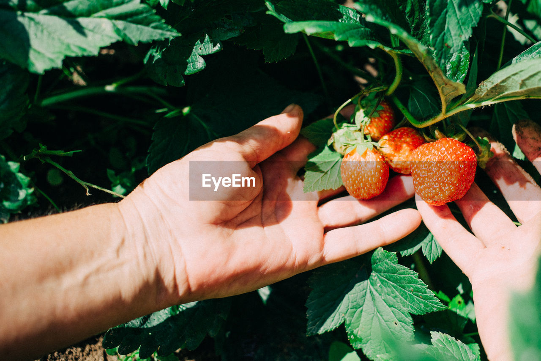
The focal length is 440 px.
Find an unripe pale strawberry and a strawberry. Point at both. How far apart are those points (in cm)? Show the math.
Unripe pale strawberry: at (364, 173), depth ≈ 25.7 cm
Strawberry: at (443, 171), depth ≈ 24.3 cm
Difference in the image plane ≈ 4.1 cm
Depth difference = 25.7 - 24.3 = 1.4 cm
Distance = √(difference in the image plane² + depth difference²) = √(4.1² + 1.4²) = 4.3 cm
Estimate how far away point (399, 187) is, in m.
0.288
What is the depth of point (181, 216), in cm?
24.9
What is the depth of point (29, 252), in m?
0.218
